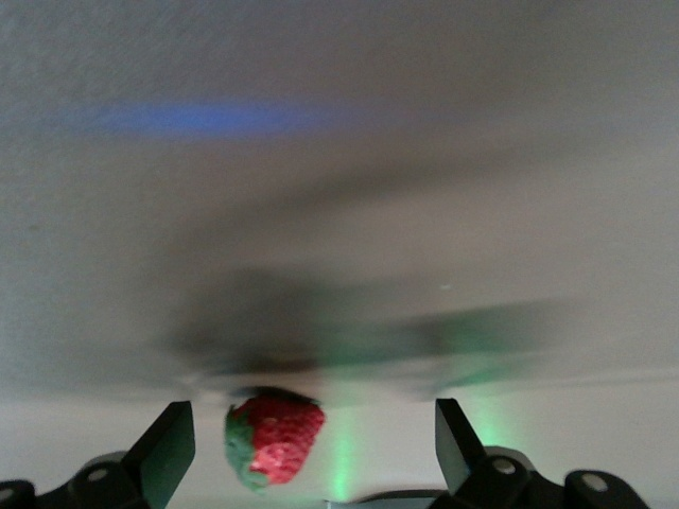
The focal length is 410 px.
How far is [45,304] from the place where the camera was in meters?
0.102

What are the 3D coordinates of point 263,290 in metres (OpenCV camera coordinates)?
(-0.018, 0.008, 0.095)

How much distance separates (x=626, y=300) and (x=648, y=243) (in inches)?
0.92

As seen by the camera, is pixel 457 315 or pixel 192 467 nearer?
pixel 457 315

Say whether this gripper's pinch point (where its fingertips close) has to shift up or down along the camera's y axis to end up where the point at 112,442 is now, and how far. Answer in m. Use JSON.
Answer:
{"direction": "down", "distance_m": 0.041}

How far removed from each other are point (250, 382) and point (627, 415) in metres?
0.158

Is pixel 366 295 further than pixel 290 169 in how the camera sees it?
Yes

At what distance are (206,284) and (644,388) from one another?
0.155 m

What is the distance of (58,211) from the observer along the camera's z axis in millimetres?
74

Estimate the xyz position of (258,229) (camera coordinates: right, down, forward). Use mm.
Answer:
(-16, -5, 78)

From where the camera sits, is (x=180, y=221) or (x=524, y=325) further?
(x=524, y=325)

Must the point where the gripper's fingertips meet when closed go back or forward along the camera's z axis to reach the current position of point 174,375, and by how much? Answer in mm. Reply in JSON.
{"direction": "back", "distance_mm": 24}

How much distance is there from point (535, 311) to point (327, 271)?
5.4 cm

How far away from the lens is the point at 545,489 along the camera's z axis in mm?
101

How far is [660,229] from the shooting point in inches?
3.02

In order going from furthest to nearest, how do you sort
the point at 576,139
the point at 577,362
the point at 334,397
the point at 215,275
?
the point at 334,397
the point at 577,362
the point at 215,275
the point at 576,139

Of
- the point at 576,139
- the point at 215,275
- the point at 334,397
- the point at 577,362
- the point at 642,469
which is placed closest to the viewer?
the point at 576,139

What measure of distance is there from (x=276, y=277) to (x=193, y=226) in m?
0.022

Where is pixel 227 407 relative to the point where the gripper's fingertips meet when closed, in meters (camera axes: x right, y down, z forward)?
(-0.036, 0.002, 0.004)

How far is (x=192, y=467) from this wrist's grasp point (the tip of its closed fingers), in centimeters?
15.7

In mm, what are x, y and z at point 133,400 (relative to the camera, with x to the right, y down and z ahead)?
(-84, 58, 164)

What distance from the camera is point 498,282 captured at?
0.301 feet

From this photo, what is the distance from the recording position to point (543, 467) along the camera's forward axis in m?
0.267

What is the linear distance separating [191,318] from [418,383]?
80 millimetres

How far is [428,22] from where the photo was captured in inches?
1.86

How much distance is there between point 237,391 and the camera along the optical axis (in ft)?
0.498

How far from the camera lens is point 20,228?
0.256ft
